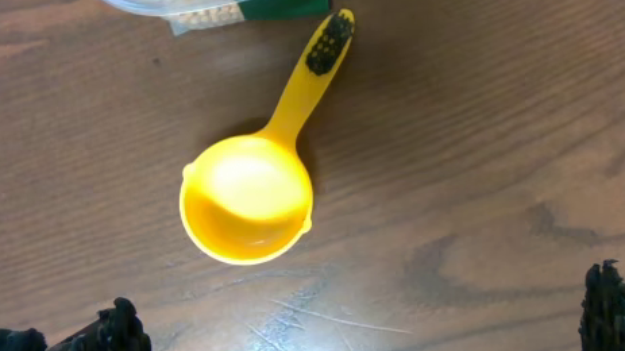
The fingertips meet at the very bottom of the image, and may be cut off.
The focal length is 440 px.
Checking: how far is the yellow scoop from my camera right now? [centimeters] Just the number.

22.8

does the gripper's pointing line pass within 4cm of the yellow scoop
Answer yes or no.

no

